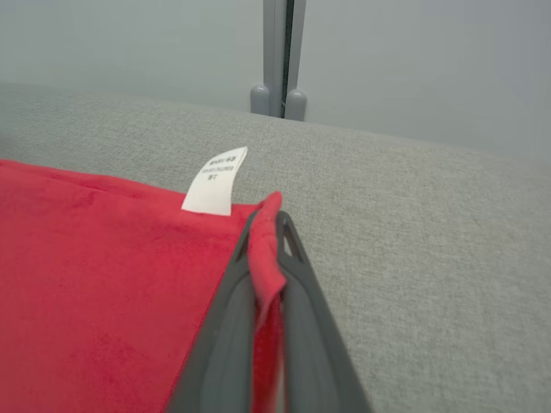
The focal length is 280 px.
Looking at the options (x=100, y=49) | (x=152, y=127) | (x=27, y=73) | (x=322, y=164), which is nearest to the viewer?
(x=322, y=164)

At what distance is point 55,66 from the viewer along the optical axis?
23.03 inches

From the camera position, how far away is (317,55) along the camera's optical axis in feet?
1.51

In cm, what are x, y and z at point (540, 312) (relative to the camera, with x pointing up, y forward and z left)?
(-6.0, 15.2, -14.8)

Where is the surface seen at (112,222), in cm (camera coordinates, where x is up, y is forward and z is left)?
(-1.0, 17.1, 10.1)

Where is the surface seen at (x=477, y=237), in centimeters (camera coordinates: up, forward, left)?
(-2.0, 18.3, -13.3)

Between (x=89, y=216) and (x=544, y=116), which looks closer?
(x=89, y=216)

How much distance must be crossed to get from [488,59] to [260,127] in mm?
388

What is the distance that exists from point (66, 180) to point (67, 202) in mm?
20

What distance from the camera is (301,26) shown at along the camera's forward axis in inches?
16.96

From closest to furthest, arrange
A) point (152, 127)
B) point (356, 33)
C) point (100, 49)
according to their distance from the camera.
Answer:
point (152, 127), point (356, 33), point (100, 49)

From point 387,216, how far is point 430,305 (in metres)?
0.06

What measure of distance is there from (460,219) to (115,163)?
253 millimetres

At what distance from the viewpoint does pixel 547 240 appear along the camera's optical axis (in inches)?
7.32

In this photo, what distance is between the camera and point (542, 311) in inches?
6.03

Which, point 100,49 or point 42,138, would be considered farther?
point 100,49

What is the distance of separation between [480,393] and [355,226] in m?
0.10

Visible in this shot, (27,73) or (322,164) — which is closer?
(322,164)

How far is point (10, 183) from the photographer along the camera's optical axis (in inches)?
7.04

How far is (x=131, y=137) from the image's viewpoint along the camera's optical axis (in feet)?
0.77

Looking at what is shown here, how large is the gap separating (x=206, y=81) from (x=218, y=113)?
0.31m

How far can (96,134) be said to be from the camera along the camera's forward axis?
0.24 metres

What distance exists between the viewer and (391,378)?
0.13 m
